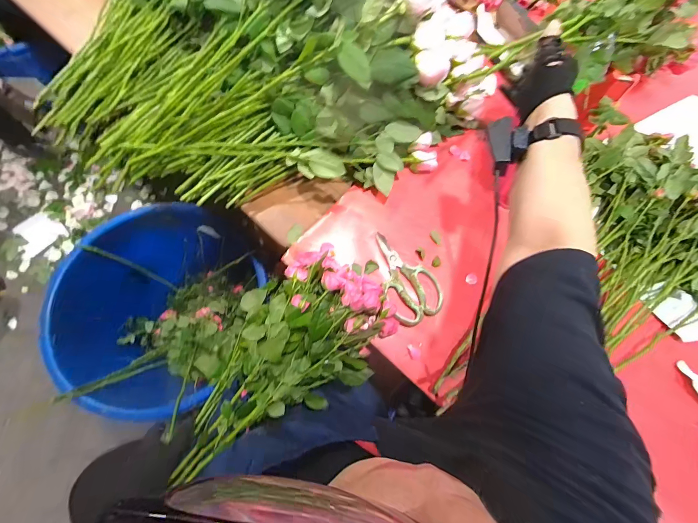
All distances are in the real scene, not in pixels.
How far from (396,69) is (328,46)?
0.360 ft

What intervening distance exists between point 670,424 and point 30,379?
1876 millimetres

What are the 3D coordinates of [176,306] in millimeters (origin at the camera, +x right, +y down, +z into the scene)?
(-577, 151, 1030)

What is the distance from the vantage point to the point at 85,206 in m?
1.378

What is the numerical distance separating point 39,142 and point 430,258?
1852mm

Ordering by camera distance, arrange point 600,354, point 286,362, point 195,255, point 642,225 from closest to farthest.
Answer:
point 600,354, point 286,362, point 642,225, point 195,255

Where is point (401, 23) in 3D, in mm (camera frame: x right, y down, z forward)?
(78, -354, 458)

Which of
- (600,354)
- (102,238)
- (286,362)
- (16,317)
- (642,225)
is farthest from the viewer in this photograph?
(16,317)

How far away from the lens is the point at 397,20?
456mm

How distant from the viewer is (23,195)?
1388 mm

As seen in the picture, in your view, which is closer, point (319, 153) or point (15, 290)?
point (319, 153)

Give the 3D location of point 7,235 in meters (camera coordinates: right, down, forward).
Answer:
(-1.468, -0.113, 1.320)

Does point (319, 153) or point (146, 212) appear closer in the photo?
point (319, 153)

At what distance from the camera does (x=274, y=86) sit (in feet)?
1.563

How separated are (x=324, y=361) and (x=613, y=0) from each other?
755 millimetres

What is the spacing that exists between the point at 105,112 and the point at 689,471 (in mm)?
1140

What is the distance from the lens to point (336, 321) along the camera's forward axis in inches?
17.86

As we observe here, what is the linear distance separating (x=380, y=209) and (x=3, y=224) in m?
1.754

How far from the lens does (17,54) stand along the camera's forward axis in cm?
101.3

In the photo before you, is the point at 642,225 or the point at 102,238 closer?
the point at 642,225

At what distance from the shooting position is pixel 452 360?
480 millimetres

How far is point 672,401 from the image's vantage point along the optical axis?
534 mm

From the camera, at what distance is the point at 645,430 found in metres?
0.568
